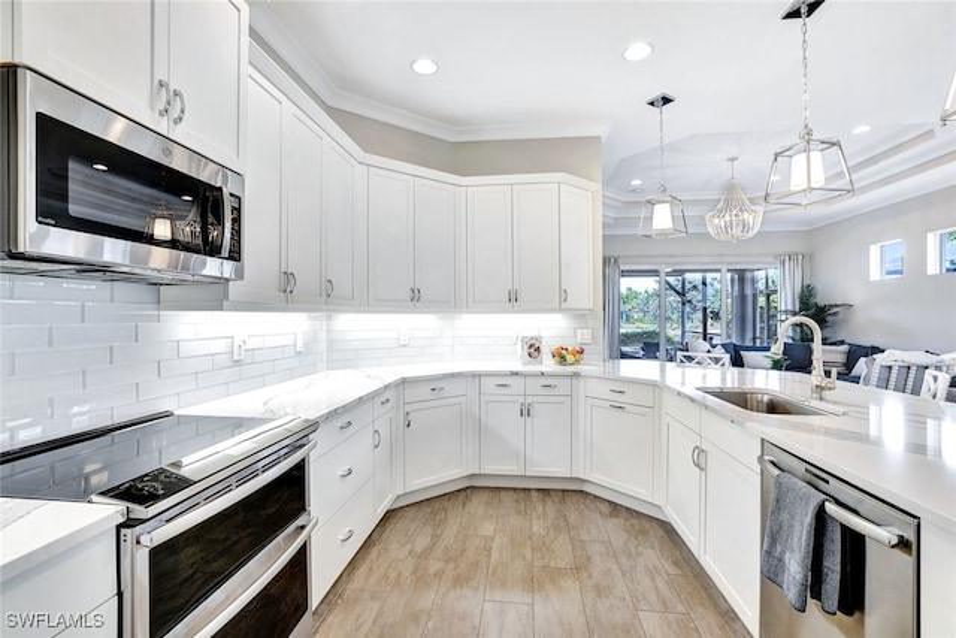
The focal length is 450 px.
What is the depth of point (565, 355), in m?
3.58
